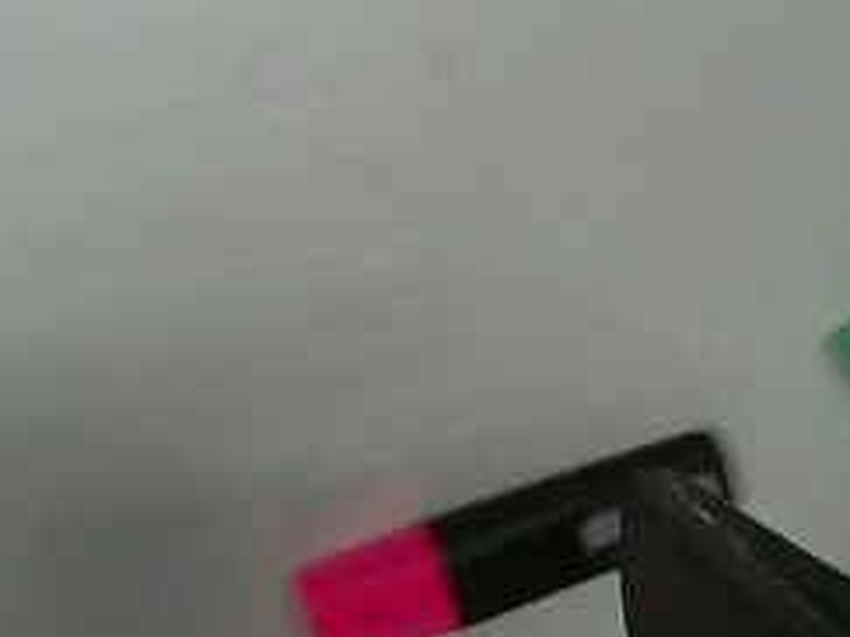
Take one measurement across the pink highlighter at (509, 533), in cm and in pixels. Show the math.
Real span: about 2.7 cm
Opposite edges: (496, 494), (533, 599)
Span in pixels = sqrt((533 - 496)^2 + (599 - 494)^2) = 111 px
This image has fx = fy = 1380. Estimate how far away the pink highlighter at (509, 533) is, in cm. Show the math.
Distance from the camera = focal length * real span / span in pixels = 1380 * 2.7 / 111 = 33.6 cm
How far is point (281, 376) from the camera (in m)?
0.332
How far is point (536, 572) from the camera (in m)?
0.332
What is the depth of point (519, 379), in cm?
33.9
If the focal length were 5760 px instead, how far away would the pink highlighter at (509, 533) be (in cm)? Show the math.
Distance from the camera = focal length * real span / span in pixels = 5760 * 2.7 / 111 = 140.1 cm
